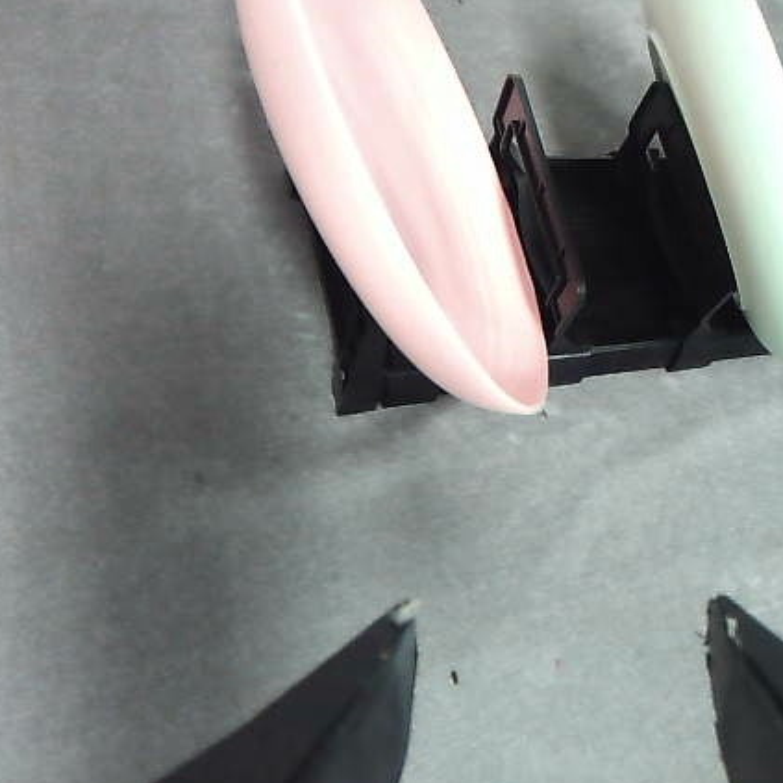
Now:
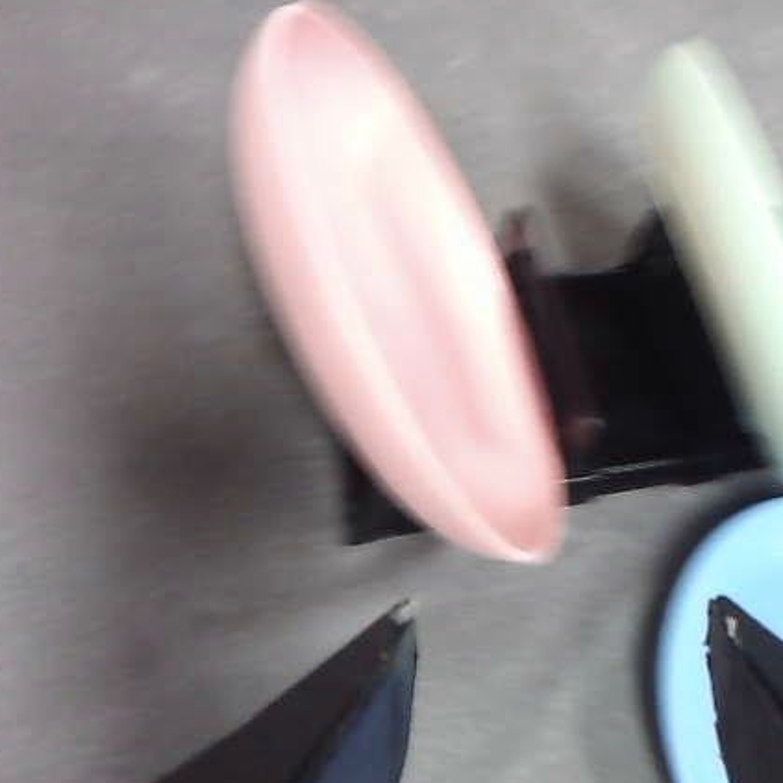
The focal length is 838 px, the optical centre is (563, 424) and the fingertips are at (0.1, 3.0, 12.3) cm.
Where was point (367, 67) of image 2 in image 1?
out of view
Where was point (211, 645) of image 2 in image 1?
[204, 503]
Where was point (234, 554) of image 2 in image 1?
[226, 419]
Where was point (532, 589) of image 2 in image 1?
[519, 461]
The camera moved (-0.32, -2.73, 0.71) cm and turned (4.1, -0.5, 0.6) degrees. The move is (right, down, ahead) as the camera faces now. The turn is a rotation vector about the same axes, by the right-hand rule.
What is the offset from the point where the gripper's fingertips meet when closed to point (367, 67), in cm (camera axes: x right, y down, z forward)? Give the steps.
In image 1: out of view, so can't triangulate
Estimated depth ~ 29.9 cm
Right of the camera = (x - centre x) * depth / focal length = (367 - 563) * 29.9 / 838 = -7.0 cm
Down from the camera = (y - centre y) * depth / focal length = (67 - 424) * 29.9 / 838 = -12.7 cm
From the fingertips = (right, down, depth) - fingertips = (-7.0, -12.7, 29.9) - (0.1, 3.0, 12.3) = (-7.1, -15.7, 17.6) cm
Between the fingers? no
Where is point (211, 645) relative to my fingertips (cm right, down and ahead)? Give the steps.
In image 1: (204, 503)
Lens distortion: small
With the camera's turn undone = (204, 503) rotated by (-4.1, 0.5, -0.6) degrees = (210, 567)
Shift in y = 567 - 645 = -78 px
Pixels from centre = 567 - 424 = 143 px
Depth = (focal length * move down - pixels from centre * move ahead) / shift = (838 * (-2.73) - 143 * 0.71) / (-78) = (-2287.74 - 101.53) / (-78) = -2389.27 / (-78) = 30.6 cm
Right of the camera ~ -12.7 cm
Down from the camera ~ 8.0 cm
From the fingertips = (right, down, depth) - fingertips = (-12.7, 8.0, 30.6) - (0.1, 3.0, 12.3) = (-12.8, 5.0, 18.3) cm
Between the fingers? no
